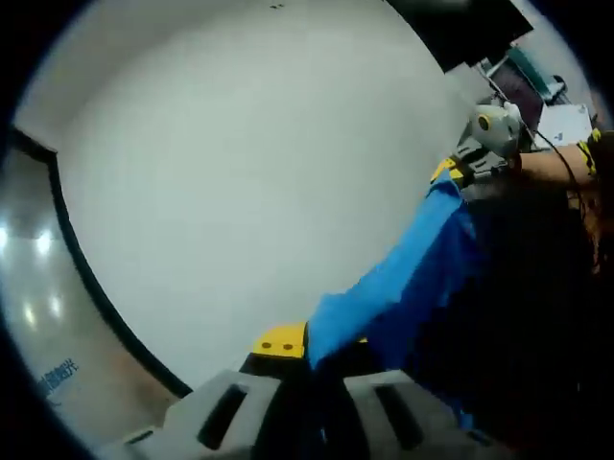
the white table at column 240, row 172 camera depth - 65.0 cm
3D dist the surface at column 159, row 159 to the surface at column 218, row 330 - 64.8 cm
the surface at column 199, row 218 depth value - 59.9 cm
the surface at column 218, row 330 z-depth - 58.4 cm
